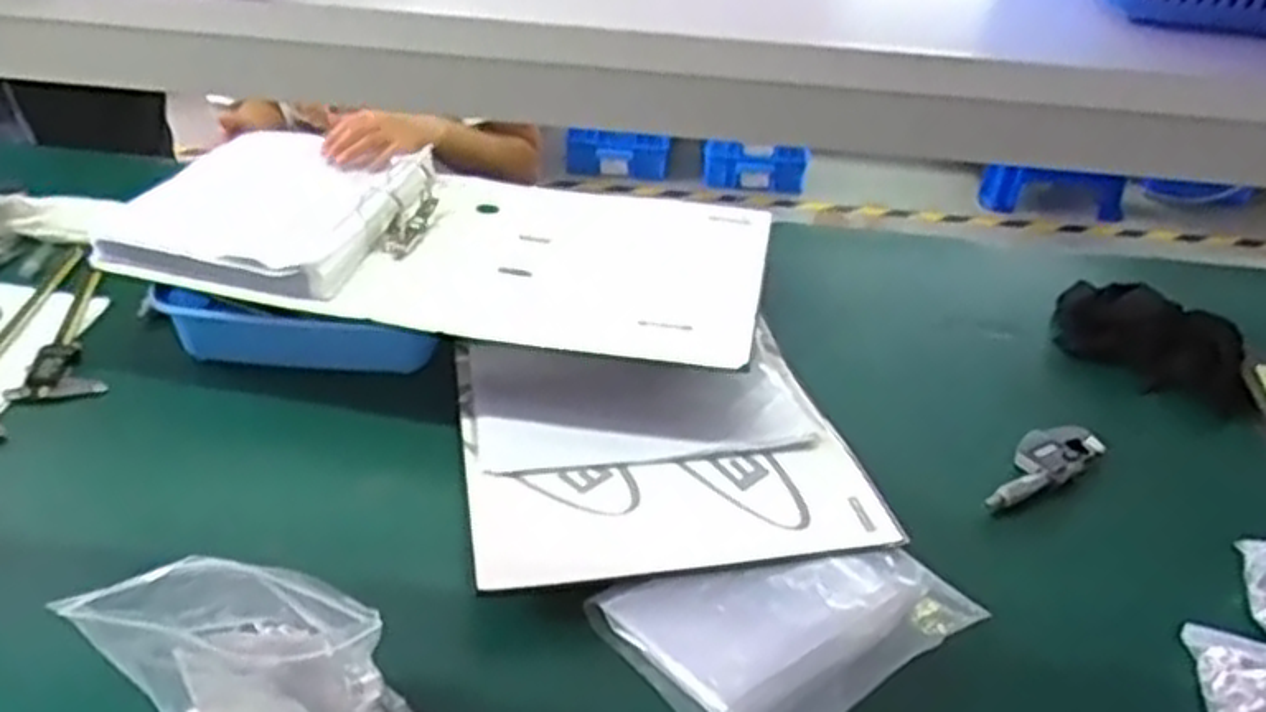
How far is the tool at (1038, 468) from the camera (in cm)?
96.7
